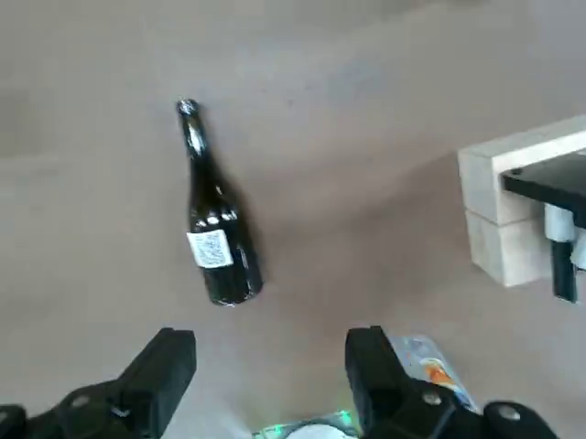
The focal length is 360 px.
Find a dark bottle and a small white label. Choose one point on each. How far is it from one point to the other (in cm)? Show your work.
Dark bottle: pixel (227, 275), depth ≈ 50.3 cm
Small white label: pixel (211, 249), depth ≈ 49.0 cm
Difference across the image ≈ 4.4 cm
Depth difference = 50.3 - 49.0 = 1.3 cm
Straight-line distance = √(difference across the image² + depth difference²) = √(4.4² + 1.3²) = 4.6 cm
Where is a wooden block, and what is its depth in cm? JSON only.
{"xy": [525, 224], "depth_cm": 48.8}
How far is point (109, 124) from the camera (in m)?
0.516
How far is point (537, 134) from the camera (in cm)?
50.1
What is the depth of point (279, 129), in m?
0.530
